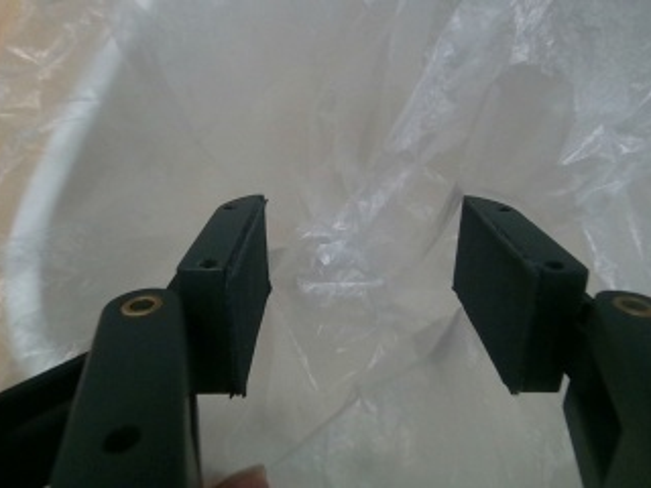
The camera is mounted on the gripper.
Measured from the camera, pixel (525, 263) is 8.0 centimetres away.
Measured from the camera, pixel (220, 41) is 24.3 centimetres away.
The z-distance from the camera to pixel (291, 173) is 22.5 centimetres.
From the look of it, pixel (155, 133) is 23.4 centimetres from the camera.
The depth of pixel (9, 171) is 24.0 centimetres.
Between pixel (334, 308) and pixel (9, 114), the nearer to the camera turns out to be pixel (334, 308).
